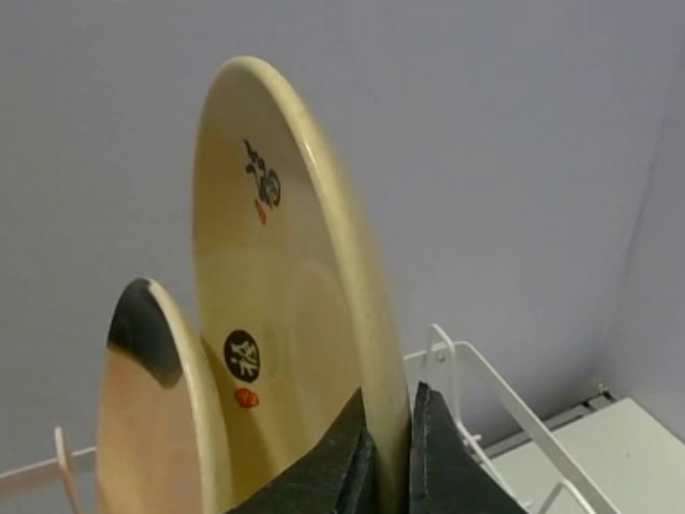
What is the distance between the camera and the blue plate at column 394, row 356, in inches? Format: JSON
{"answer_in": null}
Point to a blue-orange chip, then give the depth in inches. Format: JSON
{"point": null, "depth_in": null}
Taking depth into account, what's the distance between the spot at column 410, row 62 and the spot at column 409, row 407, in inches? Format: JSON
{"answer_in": 13.9}
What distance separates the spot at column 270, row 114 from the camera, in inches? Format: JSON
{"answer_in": 6.8}
